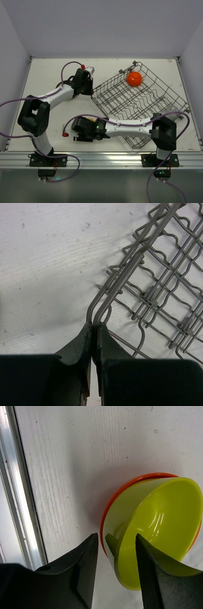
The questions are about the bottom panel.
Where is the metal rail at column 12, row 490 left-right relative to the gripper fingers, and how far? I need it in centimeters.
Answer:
11.0 centimeters to the left
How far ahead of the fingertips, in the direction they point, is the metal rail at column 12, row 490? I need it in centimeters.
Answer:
4.6 centimeters
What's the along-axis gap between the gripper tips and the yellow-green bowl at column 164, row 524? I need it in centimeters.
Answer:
3.2 centimeters
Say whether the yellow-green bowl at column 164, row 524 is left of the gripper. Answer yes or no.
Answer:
No
